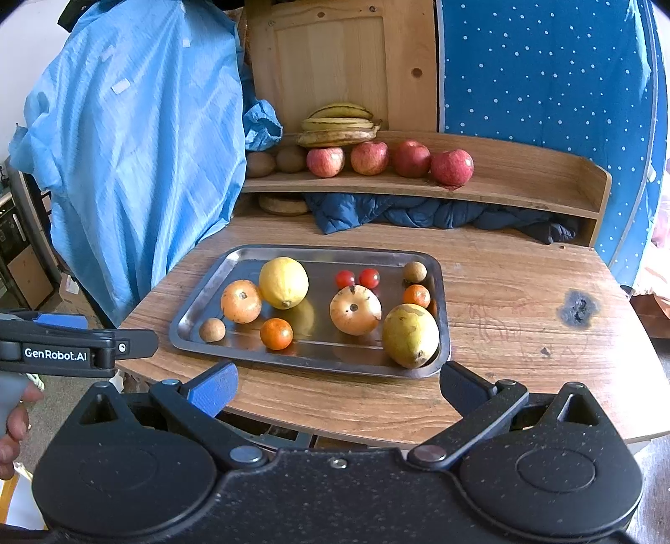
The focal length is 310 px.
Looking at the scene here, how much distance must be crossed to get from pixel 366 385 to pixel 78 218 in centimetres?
53.6

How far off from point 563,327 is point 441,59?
0.46 metres

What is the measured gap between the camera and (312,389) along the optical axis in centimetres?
27.8

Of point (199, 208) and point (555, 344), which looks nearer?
point (555, 344)

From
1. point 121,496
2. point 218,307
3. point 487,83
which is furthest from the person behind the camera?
point 487,83

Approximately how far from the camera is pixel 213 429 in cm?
6.3

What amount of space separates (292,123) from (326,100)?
0.08m

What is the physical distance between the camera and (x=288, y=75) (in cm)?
50.3

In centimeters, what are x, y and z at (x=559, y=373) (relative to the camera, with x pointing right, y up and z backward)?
(22.7, -8.6, -25.6)

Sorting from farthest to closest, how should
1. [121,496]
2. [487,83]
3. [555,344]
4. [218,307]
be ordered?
[487,83] > [218,307] > [555,344] > [121,496]

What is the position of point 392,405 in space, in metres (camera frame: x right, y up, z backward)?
(0.047, -0.102, -0.259)

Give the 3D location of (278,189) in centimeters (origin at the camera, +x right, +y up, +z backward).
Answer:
(-10.6, 17.4, -52.7)

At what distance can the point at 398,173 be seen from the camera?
50.5 cm

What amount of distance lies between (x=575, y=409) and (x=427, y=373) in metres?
0.20

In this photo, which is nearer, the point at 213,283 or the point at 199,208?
the point at 213,283

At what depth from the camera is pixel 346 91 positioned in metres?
0.50

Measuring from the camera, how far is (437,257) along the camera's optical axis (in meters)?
0.43

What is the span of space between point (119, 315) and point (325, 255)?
0.38 metres

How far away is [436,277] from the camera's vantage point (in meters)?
0.38

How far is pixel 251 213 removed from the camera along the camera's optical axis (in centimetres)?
59.8

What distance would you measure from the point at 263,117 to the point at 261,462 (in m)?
0.58

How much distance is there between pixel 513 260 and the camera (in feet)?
1.36

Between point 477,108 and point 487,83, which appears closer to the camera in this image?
point 487,83
